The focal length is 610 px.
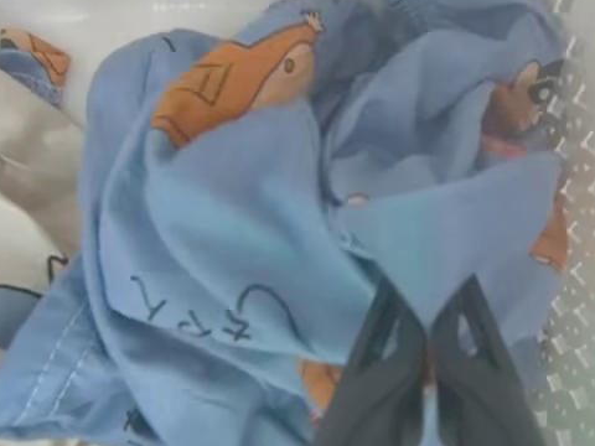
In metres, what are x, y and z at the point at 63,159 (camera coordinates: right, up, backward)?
(-0.076, 0.022, -0.226)

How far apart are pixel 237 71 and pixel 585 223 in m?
0.099

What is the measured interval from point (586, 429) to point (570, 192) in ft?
0.214

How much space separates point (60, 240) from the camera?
21.0cm

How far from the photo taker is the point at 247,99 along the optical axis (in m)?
0.135

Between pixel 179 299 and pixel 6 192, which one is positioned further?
pixel 6 192

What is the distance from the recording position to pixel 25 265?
0.200 m

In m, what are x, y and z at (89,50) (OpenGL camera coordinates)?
(-0.075, 0.065, -0.245)

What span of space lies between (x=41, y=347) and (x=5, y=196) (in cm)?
5.5

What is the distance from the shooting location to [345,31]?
15.0 centimetres

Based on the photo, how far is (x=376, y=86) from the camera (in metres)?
0.123

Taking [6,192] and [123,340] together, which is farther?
[6,192]

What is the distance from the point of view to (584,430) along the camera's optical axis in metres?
0.161

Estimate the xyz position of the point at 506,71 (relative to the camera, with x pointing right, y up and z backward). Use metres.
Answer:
(0.049, 0.036, -0.136)

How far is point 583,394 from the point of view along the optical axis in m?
0.162

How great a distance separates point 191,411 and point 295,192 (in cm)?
5.5

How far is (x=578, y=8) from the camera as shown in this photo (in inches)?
5.43

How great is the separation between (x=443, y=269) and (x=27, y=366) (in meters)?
0.119

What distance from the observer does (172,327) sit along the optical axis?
0.126 meters

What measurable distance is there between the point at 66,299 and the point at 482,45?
0.375ft
